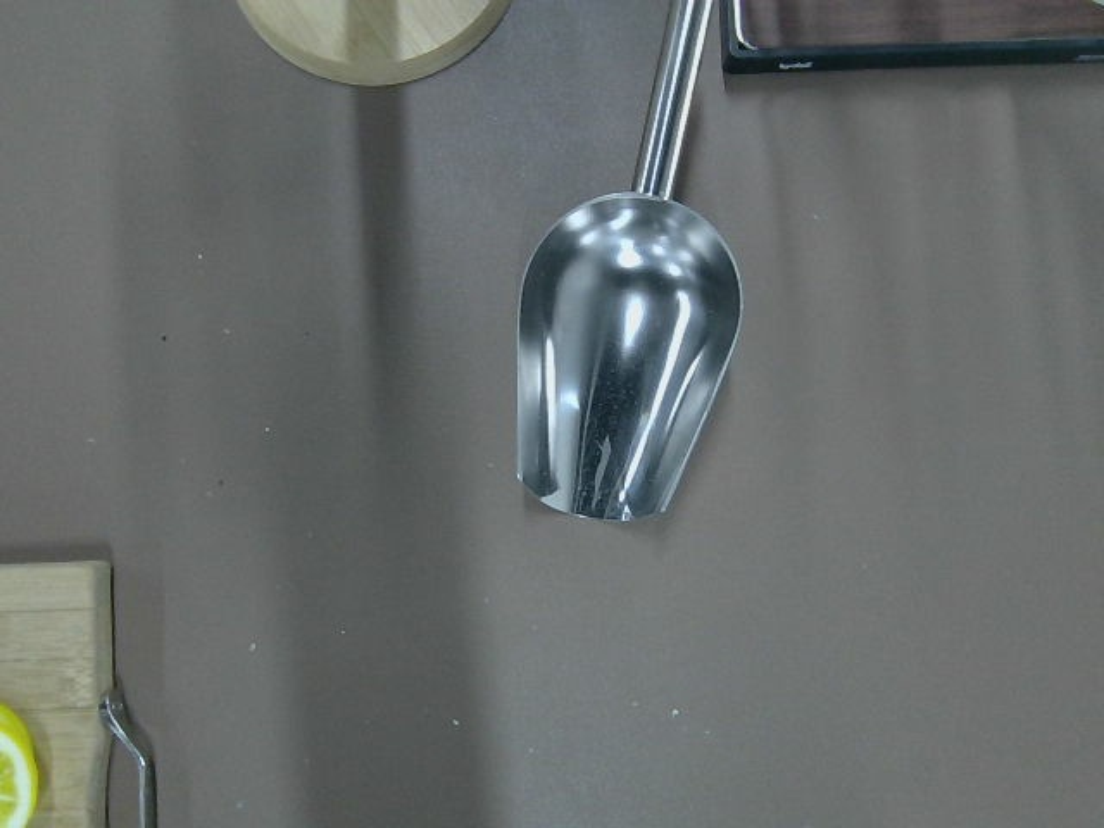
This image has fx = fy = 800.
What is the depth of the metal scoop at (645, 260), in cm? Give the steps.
Real span ≈ 8.6 cm
Edges: (532, 260), (732, 260)
Apparent span = 732 - 532 = 200 px
Distance from the camera = focal length · real span / apparent span = 800 · 8.6 / 200 = 34.4 cm
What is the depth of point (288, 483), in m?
0.38
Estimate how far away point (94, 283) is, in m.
0.39
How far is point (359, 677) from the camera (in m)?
0.38
